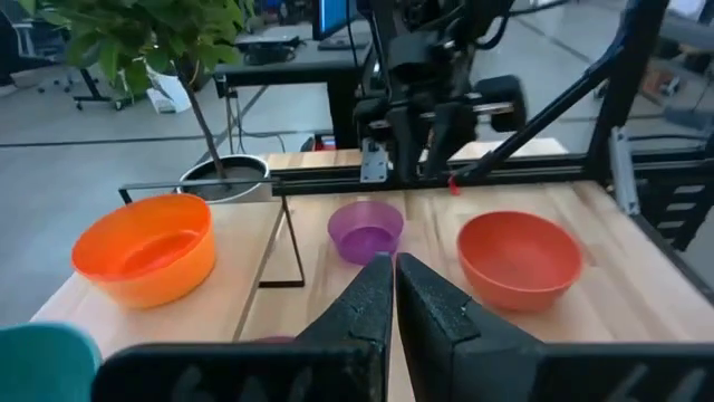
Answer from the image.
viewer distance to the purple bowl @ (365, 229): 24 inches
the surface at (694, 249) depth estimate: 29 inches
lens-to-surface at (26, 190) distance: 103 inches
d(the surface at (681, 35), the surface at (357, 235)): 107 inches
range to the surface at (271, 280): 21 inches
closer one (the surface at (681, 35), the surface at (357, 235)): the surface at (357, 235)
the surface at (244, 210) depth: 17 inches
